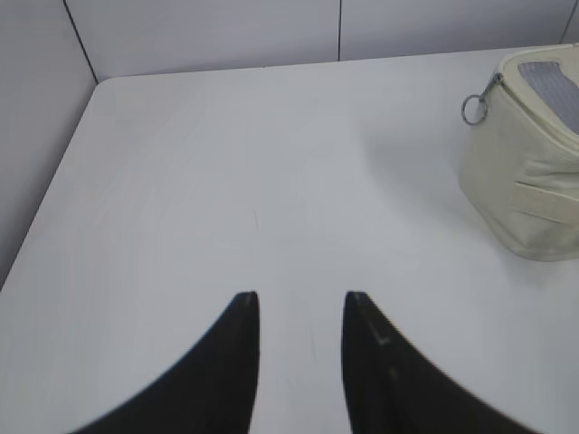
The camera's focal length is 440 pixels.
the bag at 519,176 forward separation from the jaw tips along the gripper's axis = 26 cm
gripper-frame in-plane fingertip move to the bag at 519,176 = right by 19 cm and down by 4 cm
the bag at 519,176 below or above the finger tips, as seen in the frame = above
